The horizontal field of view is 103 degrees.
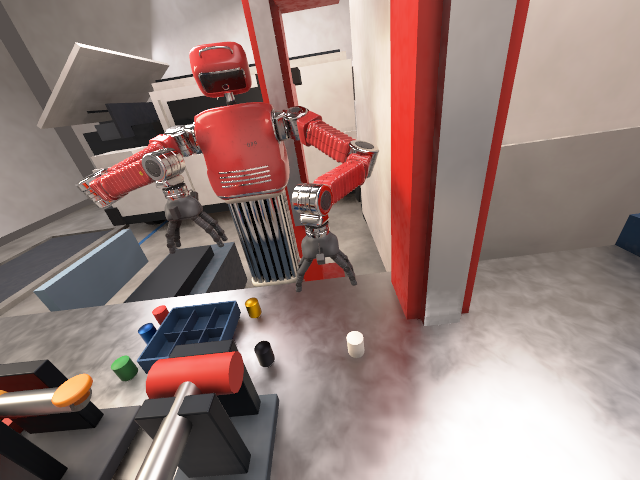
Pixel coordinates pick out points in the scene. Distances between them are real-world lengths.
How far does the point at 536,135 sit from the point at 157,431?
145.4 cm

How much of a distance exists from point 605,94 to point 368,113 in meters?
1.263

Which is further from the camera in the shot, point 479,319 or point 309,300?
point 309,300

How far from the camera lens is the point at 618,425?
1.579ft

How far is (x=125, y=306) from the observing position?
3.322 ft

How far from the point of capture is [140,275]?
2978mm

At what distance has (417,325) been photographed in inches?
29.18

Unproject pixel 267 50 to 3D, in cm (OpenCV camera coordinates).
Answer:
(-28.5, -102.8, 139.0)

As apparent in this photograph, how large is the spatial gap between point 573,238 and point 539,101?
0.653 meters

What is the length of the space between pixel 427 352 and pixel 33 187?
8.367m

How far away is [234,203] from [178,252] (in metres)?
1.345

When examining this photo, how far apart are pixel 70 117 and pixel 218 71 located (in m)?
4.812

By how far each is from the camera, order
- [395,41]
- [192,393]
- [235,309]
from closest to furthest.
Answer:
1. [192,393]
2. [395,41]
3. [235,309]

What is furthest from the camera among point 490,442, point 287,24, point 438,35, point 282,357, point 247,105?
point 287,24

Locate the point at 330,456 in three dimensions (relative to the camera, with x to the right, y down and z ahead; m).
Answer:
(0.021, 0.424, 0.501)

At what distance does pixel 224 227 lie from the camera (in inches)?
152.18

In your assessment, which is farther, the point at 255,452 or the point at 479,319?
the point at 479,319

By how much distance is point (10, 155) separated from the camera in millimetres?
5291

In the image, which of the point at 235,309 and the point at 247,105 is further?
the point at 247,105

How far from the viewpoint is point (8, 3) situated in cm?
507.0

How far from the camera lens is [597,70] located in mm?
921

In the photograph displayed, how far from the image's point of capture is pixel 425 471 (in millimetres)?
463

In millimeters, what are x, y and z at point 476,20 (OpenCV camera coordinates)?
(247, -346, 404)
